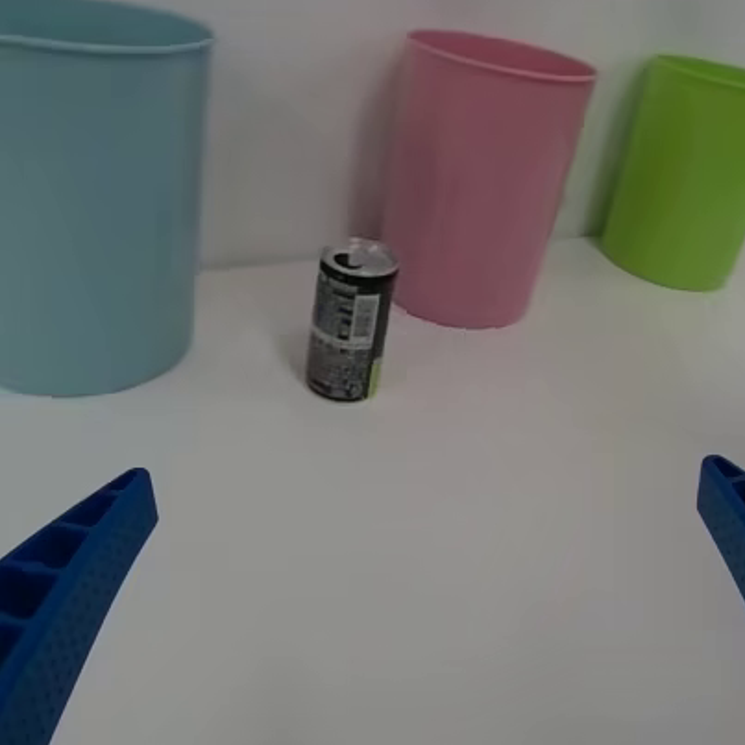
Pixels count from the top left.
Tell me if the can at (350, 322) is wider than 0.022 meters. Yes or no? yes
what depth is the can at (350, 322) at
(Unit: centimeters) around 47.2 centimeters
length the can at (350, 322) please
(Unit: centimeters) around 11.1 centimeters
